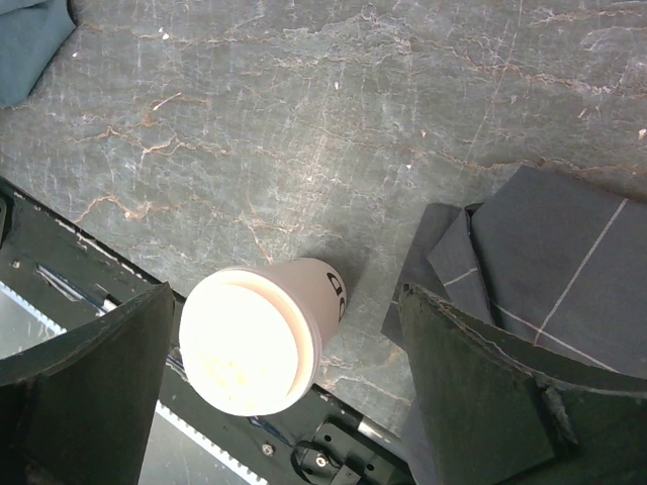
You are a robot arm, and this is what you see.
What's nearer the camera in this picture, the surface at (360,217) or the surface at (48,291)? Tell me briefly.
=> Looks like the surface at (360,217).
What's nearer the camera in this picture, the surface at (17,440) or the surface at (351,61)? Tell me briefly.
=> Looks like the surface at (17,440).
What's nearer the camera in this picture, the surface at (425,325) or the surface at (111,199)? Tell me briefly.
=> Looks like the surface at (425,325).
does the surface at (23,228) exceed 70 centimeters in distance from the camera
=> Nope
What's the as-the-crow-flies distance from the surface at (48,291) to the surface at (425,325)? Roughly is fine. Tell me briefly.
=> Looks like 48 centimeters.
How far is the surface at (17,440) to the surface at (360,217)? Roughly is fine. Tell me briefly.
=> Close to 29 centimeters.
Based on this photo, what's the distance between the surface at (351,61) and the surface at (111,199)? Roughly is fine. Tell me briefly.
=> My estimate is 26 centimeters.
